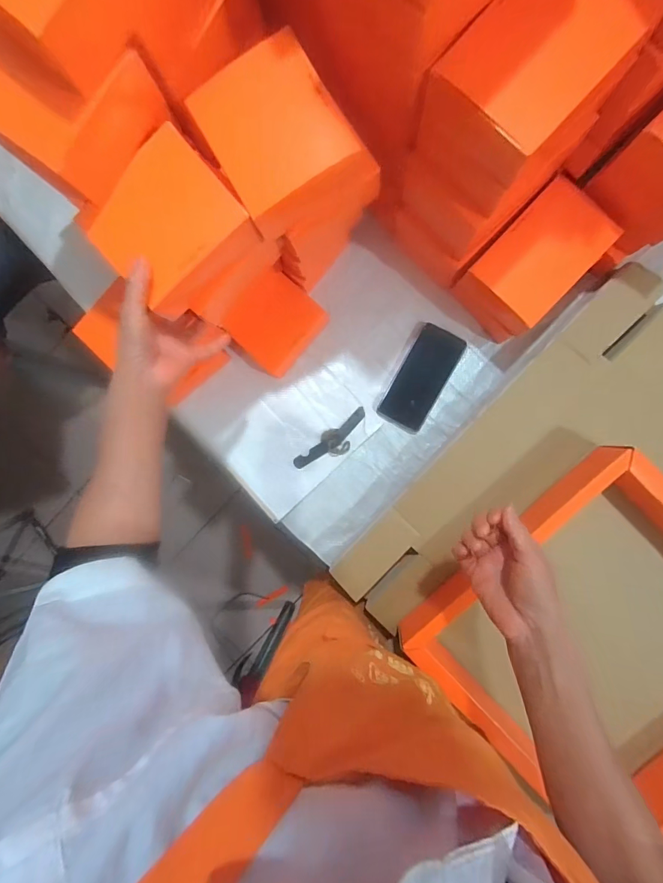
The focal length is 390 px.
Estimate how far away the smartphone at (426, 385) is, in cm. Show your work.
Edges: (447, 330), (395, 425)
Actual size across the line of sight ≈ 17.2 cm
Size in pixels = sqrt((447 - 395)^2 + (425 - 330)^2) = 108 px
Distance = focal length * actual size / size in pixels = 390 * 17.2 / 108 = 62.1 cm
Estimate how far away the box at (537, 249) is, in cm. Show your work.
Edges: (594, 203), (478, 323)
Actual size across the line of sight ≈ 23.7 cm
Size in pixels = sqrt((594 - 478)^2 + (323 - 203)^2) = 167 px
Distance = focal length * actual size / size in pixels = 390 * 23.7 / 167 = 55.3 cm
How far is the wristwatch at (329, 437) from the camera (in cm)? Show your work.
Edges: (294, 466), (364, 416)
Actual size across the line of sight ≈ 14.1 cm
Size in pixels = sqrt((364 - 294)^2 + (466 - 416)^2) = 86 px
Distance = focal length * actual size / size in pixels = 390 * 14.1 / 86 = 63.9 cm
